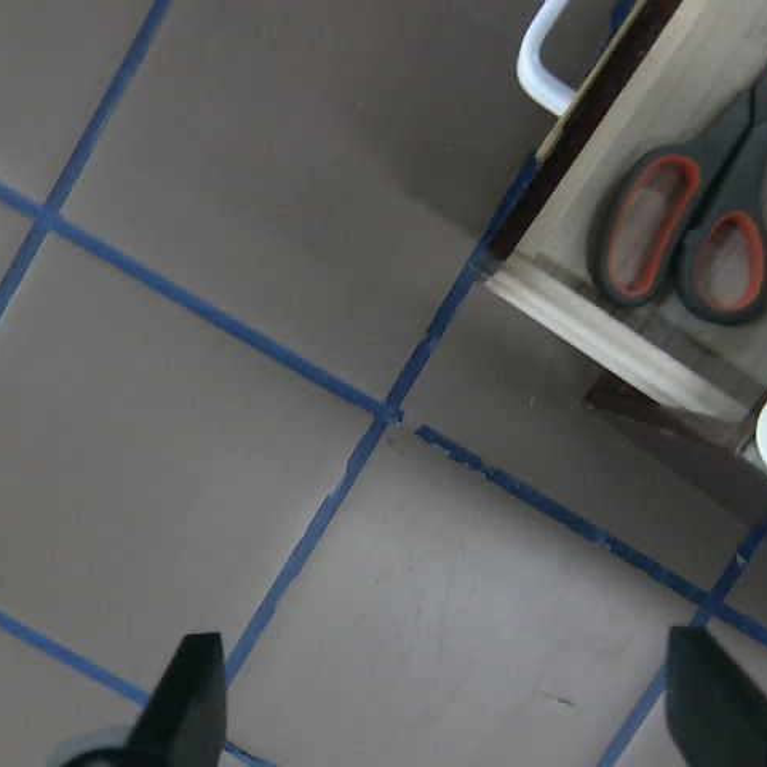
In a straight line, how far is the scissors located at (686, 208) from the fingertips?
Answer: 26.7 cm
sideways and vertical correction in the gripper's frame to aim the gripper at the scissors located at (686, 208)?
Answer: right 13.0 cm, up 12.0 cm
